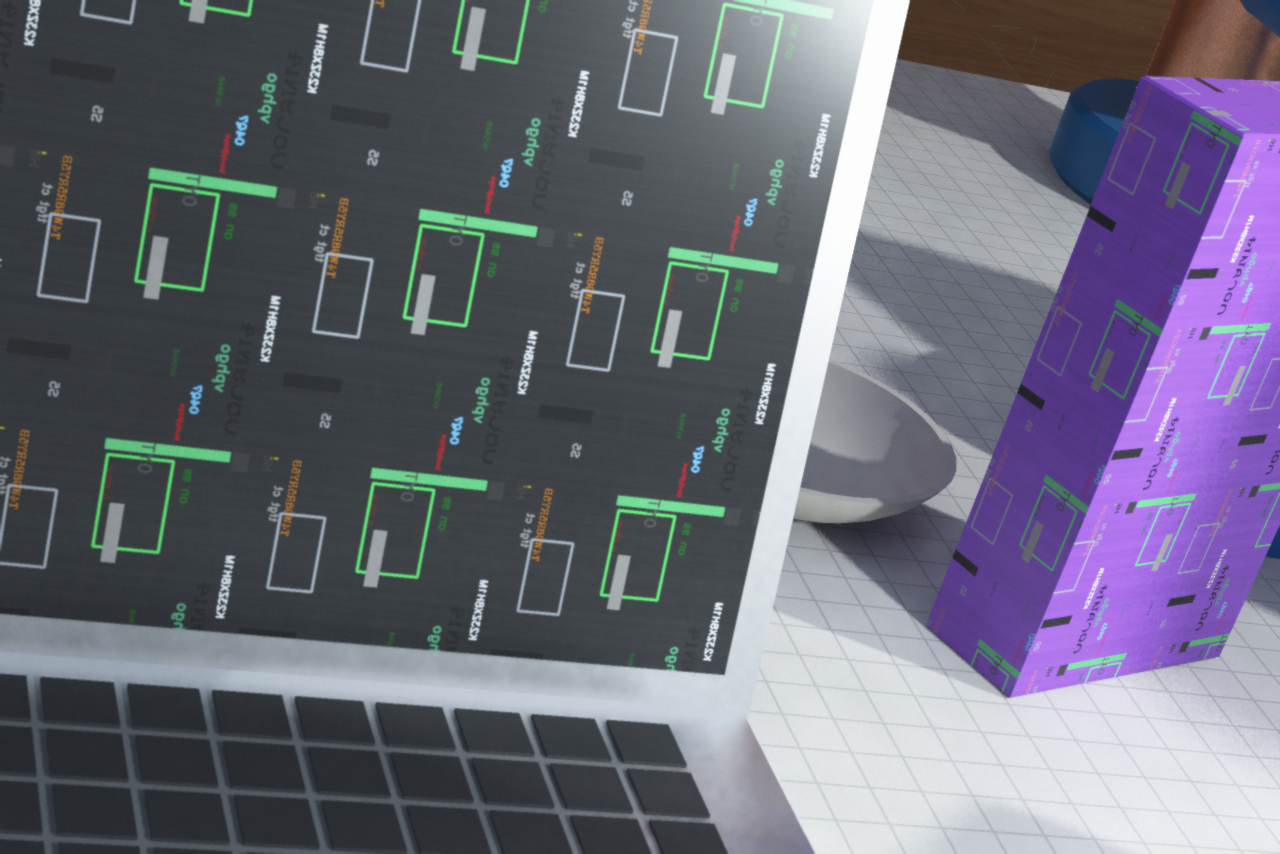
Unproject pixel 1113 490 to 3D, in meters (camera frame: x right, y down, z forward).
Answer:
(0.125, 0.017, 0.653)

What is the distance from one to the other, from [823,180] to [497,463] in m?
0.101

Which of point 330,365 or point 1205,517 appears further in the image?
point 1205,517

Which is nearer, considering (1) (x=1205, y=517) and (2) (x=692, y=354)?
(2) (x=692, y=354)

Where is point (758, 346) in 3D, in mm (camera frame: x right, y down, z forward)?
(28, -19, 584)

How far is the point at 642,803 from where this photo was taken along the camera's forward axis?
561 mm

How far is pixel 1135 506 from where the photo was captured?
0.664 m

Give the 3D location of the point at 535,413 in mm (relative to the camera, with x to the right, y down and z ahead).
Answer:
(-24, -3, 570)

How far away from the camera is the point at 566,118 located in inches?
21.80

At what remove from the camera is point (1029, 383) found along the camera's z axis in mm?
664

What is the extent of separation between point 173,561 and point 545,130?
127 millimetres

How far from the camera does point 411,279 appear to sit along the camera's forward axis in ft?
1.811

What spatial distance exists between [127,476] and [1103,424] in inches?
10.06

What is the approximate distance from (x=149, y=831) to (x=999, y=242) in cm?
58.5

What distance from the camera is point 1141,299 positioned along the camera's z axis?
63.2 cm

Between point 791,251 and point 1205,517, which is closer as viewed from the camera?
point 791,251

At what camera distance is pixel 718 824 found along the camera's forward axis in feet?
1.849

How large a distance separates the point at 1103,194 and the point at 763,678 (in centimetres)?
15.4

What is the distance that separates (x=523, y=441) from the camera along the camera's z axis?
1.874 ft

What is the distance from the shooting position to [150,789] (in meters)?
0.515

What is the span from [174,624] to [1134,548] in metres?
0.268
